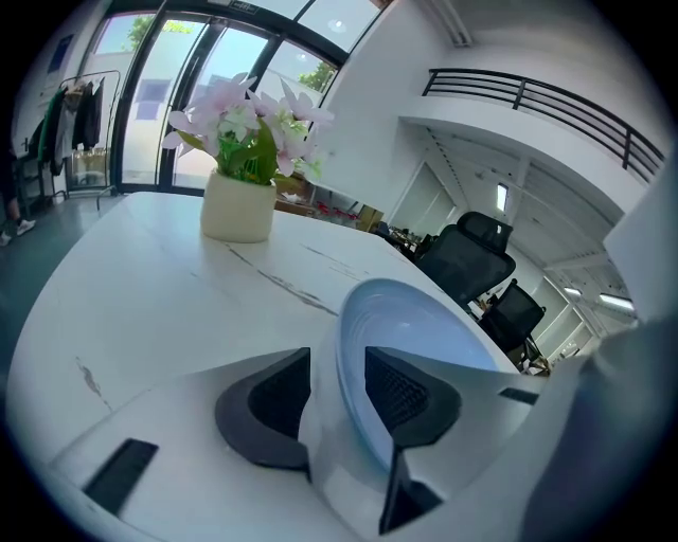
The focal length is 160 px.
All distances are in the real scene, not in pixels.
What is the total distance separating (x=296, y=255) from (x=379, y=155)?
9.586ft

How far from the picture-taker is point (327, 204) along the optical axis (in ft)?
6.994

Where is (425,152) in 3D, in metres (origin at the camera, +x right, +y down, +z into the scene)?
(1.777, -2.431, 2.630)

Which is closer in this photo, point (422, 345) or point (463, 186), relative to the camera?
point (422, 345)

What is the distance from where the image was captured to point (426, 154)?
104.95 inches

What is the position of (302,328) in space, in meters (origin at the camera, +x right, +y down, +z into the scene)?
(-0.033, 0.053, 0.136)

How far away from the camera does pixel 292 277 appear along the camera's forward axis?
186 mm

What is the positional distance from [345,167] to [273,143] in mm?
2557

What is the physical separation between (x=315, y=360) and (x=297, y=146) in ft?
0.675

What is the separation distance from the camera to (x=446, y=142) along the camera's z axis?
2.249m

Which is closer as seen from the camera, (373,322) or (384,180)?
(373,322)

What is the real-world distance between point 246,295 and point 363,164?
2825 mm

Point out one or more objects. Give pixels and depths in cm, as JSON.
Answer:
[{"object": "small cream vase", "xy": [238, 206], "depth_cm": 16.4}, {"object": "plate", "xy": [418, 319], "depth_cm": 17.0}]

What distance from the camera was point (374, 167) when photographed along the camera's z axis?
243.0 centimetres

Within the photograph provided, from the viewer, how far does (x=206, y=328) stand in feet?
0.305

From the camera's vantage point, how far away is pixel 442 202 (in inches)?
160.69

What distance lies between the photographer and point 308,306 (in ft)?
0.527

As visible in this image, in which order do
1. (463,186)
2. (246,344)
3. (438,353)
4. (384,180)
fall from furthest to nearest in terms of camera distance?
(463,186), (384,180), (438,353), (246,344)
